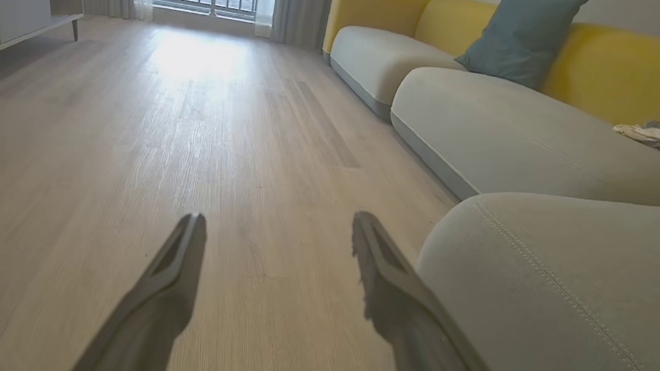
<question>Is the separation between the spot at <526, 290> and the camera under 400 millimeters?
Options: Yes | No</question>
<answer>No</answer>
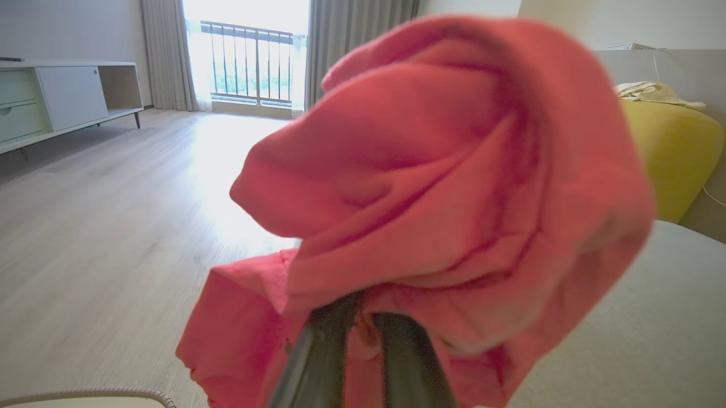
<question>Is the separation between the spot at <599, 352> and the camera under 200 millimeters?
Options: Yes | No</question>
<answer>No</answer>
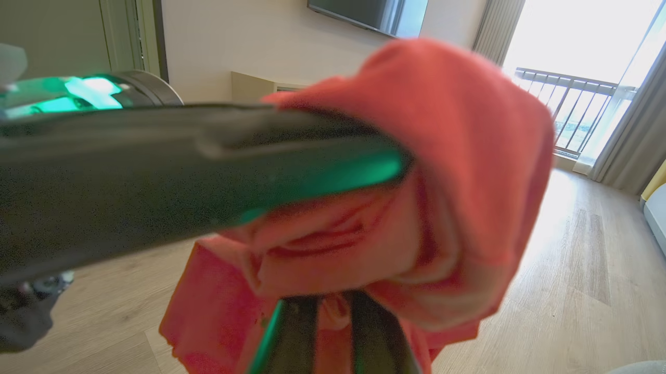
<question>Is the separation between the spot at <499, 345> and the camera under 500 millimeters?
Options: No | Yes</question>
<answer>No</answer>
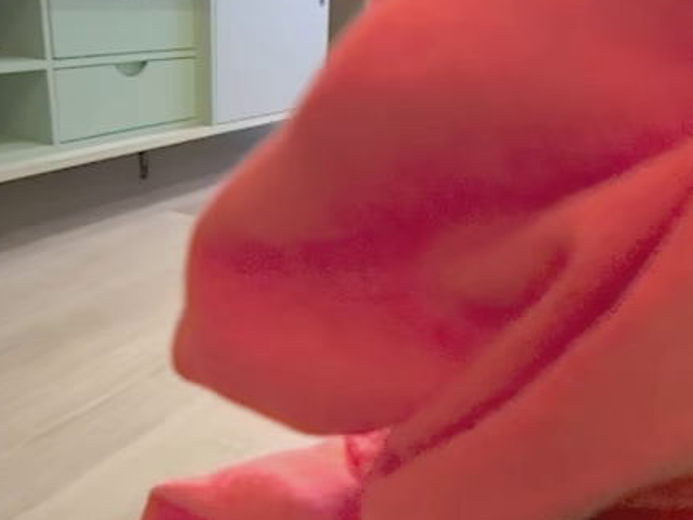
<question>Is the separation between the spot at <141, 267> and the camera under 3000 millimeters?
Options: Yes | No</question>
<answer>Yes</answer>
